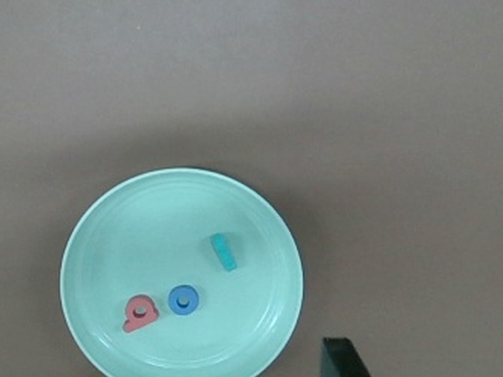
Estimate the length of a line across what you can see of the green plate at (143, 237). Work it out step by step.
Real span ≈ 19.7 cm
Edges: (60, 284), (301, 284)
Apparent span = 301 - 60 = 241 px
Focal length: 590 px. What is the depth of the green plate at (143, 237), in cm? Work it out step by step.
Distance from the camera = focal length · real span / apparent span = 590 · 19.7 / 241 = 48.2 cm
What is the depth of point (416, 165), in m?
0.49
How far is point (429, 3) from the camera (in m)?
0.47
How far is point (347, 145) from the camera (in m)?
0.49
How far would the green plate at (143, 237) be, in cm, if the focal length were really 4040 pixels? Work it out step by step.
Distance from the camera = focal length · real span / apparent span = 4040 · 19.7 / 241 = 330.2 cm
